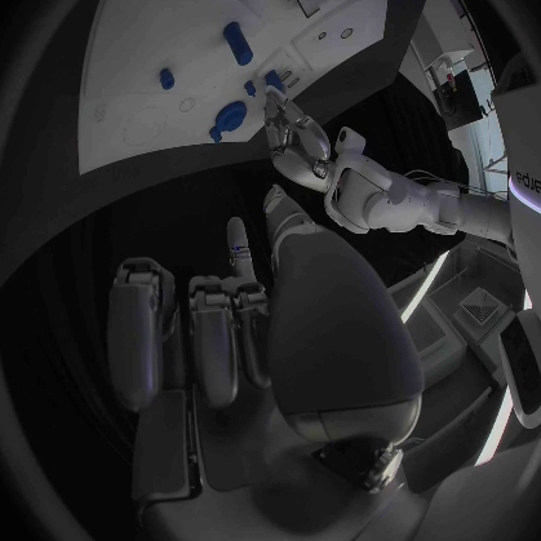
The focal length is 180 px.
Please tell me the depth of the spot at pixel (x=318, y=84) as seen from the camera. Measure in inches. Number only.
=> 12.0
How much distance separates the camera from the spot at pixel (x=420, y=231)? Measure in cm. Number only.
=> 100.9
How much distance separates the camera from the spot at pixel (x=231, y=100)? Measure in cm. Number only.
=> 23.3
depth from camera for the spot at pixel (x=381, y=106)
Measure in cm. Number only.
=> 82.2
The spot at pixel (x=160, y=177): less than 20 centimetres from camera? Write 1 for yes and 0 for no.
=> 0
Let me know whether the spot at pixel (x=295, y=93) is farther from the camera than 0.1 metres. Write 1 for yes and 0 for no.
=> 1
